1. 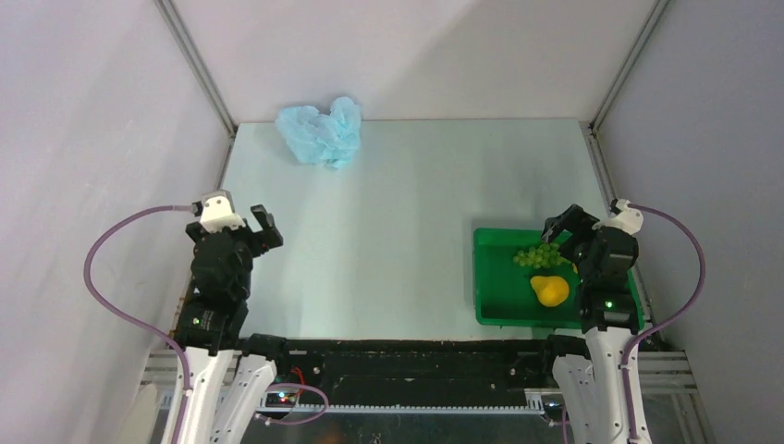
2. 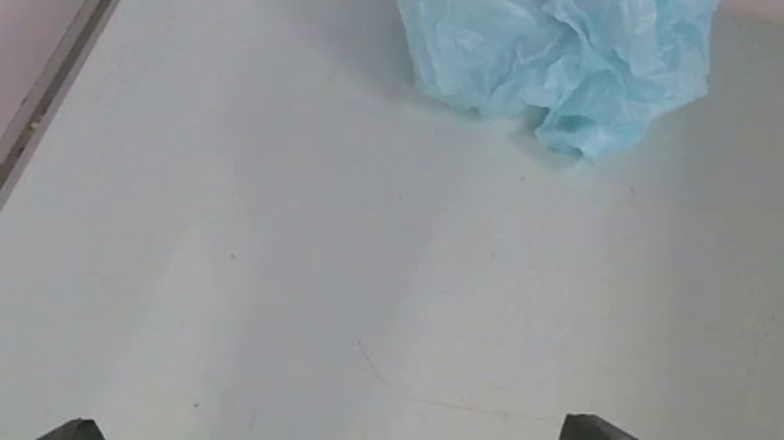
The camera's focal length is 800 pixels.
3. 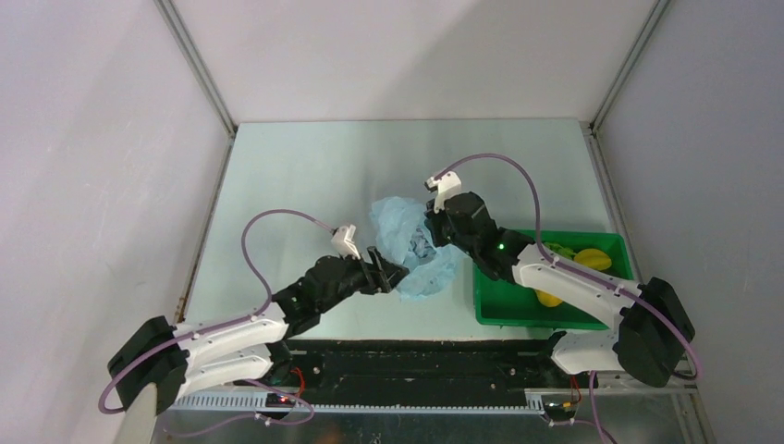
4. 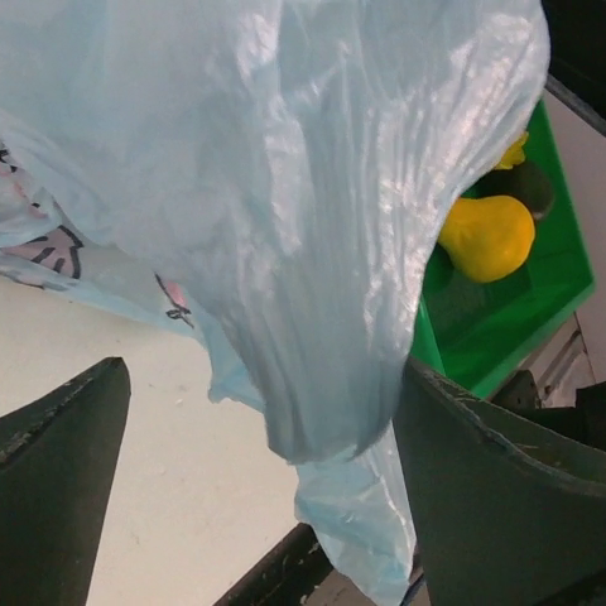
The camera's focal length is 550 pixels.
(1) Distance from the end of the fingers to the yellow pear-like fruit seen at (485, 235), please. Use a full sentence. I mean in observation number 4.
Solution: From the fingertips, the distance to the yellow pear-like fruit seen at (485, 235) comes to 0.344 metres.
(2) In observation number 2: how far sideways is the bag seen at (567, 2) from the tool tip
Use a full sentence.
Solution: Relative to the jaws, the side-to-side position of the bag seen at (567, 2) is 0.139 metres to the right.
